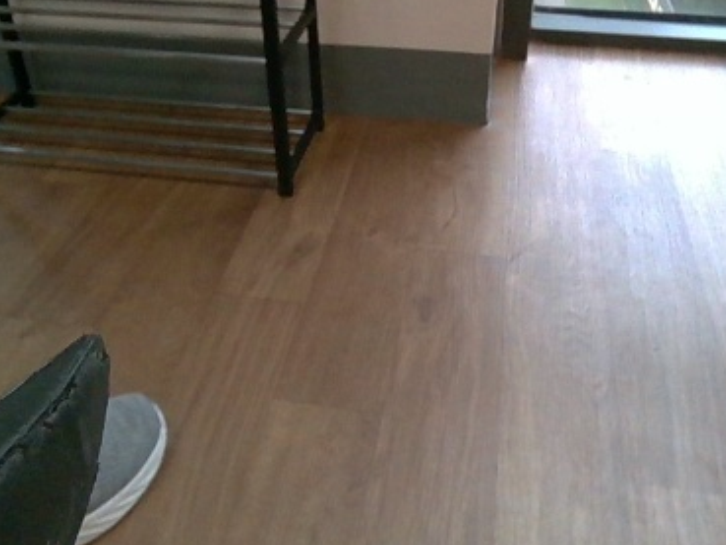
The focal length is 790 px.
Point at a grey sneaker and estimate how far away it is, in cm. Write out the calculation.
Pixel: (136, 433)
Opposite edges: (113, 526), (143, 396)
Size in pixels = √((143 − 113)² + (526 − 396)²) = 133 px
True size ≈ 12.3 cm
Depth = focal length × true size ÷ size in pixels = 790 × 12.3 ÷ 133 = 73.1 cm
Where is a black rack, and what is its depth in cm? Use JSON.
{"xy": [52, 128], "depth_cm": 120.2}
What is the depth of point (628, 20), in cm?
146.1
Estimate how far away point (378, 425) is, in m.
0.723
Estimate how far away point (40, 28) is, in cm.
123.2
